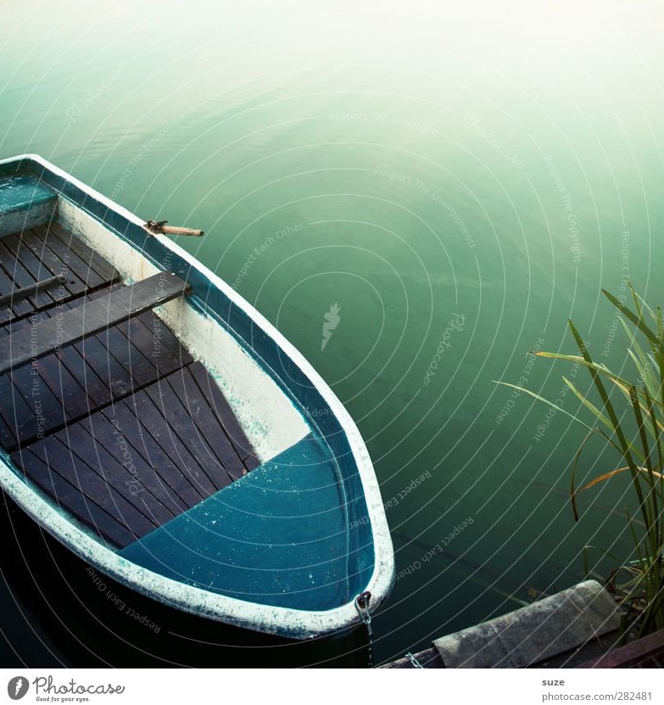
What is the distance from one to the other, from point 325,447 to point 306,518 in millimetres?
321

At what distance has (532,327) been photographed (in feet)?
14.1

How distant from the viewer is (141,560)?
238 centimetres

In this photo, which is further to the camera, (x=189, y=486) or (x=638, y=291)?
(x=638, y=291)

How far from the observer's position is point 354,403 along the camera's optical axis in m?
3.77

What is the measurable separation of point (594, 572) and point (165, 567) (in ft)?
5.71

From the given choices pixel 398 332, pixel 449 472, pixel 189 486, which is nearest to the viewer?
pixel 189 486

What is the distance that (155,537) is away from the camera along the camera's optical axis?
244cm

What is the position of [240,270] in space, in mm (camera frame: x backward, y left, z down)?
(-4785, 616, -554)

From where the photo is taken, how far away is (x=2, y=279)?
3.81 m

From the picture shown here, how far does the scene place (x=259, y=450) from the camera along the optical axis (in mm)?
3044

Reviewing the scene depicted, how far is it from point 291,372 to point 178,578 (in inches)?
37.2

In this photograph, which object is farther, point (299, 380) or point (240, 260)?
point (240, 260)

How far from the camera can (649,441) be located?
11.4ft

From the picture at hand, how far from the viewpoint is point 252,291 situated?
180 inches

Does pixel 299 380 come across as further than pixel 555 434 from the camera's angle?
No

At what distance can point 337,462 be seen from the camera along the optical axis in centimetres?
267

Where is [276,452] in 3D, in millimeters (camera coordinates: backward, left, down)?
(-2968, 230, 417)

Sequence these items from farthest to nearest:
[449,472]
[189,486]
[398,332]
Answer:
[398,332], [449,472], [189,486]

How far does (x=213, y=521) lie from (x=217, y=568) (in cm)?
18

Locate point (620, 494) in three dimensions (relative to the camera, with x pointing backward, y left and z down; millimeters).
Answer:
(-3272, -1323, 650)

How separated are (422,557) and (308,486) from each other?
0.76 m

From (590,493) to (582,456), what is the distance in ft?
0.77
